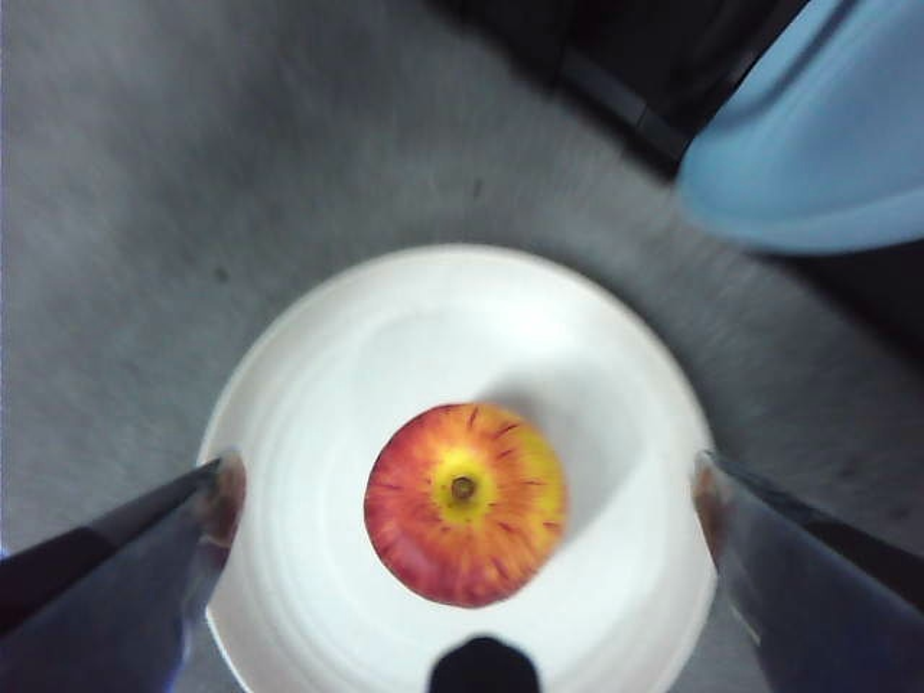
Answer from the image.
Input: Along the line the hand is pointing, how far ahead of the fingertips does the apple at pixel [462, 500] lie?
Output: About 57mm, forward only.
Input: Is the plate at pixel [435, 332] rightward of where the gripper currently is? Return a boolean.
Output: False
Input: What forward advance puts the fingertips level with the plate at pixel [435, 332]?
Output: Approximately 147mm.
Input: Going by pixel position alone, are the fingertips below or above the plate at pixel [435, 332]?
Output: The fingertips appear below the plate at pixel [435, 332] in the image.
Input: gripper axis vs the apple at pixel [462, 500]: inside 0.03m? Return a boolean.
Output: False
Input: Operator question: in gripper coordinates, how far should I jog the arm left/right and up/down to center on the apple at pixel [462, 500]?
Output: It's 3mm left and 47mm down.
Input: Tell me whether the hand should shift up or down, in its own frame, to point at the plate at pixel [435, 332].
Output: You'd move down.
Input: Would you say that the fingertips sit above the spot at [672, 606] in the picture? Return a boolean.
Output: True.
